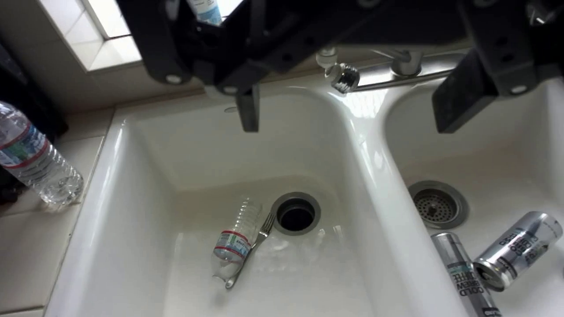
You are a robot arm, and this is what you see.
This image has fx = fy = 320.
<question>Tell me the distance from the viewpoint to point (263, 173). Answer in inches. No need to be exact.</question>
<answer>Approx. 23 inches.</answer>
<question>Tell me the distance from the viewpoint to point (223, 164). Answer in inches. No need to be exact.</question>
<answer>Approx. 22 inches.</answer>
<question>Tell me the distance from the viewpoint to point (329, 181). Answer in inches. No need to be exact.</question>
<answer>Approx. 21 inches.</answer>
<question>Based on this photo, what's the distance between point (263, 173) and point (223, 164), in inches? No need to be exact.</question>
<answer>Approx. 3 inches.</answer>
